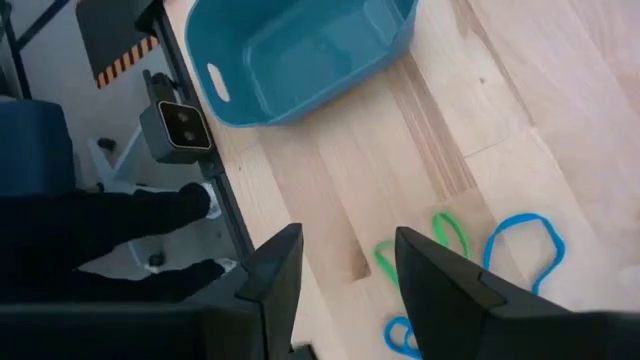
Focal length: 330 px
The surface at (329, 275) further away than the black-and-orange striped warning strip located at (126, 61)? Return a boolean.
false

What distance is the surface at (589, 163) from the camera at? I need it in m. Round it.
0.19 m

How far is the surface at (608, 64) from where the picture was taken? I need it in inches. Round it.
7 in

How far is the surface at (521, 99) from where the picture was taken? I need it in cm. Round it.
21 cm

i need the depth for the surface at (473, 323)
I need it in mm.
62 mm

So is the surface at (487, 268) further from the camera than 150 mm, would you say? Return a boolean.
true

